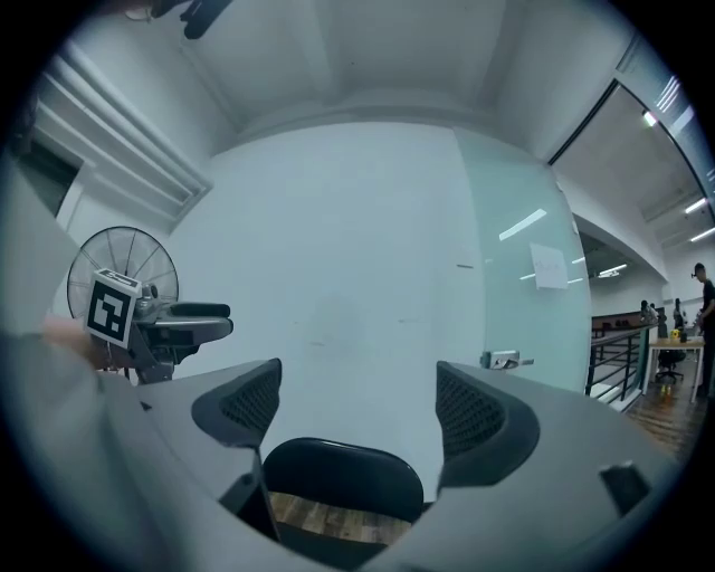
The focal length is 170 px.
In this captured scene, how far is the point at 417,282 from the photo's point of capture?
2.436 feet

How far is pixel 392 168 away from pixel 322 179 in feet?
1.39

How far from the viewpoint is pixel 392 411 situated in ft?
2.07

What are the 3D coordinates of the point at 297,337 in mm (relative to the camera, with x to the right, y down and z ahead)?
(-283, 254, 744)

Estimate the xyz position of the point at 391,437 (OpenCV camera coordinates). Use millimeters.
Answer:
(149, 693, 599)

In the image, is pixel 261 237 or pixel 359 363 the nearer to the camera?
pixel 359 363

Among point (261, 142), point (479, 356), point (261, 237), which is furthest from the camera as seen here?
point (261, 142)

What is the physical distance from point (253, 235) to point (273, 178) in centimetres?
43.6

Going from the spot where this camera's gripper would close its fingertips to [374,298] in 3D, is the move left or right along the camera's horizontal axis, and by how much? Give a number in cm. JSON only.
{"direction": "right", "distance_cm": 8.0}

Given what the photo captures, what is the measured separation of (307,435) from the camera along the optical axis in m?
0.63

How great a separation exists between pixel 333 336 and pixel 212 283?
838 millimetres

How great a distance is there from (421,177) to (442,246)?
44.4 centimetres

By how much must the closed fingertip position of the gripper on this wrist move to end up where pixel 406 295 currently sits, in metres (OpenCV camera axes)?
(0.219, 0.000, 0.630)

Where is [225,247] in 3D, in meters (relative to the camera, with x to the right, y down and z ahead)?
(-0.844, -0.229, 0.899)

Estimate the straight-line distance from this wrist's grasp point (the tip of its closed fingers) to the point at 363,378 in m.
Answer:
0.68

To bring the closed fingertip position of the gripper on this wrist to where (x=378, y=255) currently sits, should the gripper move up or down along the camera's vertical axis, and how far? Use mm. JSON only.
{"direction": "up", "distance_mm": 186}

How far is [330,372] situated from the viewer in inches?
27.48

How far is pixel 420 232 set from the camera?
784mm

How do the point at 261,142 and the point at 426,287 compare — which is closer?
the point at 426,287

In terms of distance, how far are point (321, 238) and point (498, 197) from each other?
1034mm

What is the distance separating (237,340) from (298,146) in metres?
1.35

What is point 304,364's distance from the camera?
71.5 centimetres

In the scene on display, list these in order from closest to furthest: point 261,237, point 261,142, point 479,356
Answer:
point 479,356
point 261,237
point 261,142

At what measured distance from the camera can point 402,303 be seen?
731 millimetres

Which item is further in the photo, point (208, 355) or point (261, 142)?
point (261, 142)

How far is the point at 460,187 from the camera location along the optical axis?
81.2cm

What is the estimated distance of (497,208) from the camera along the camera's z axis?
74.7 cm
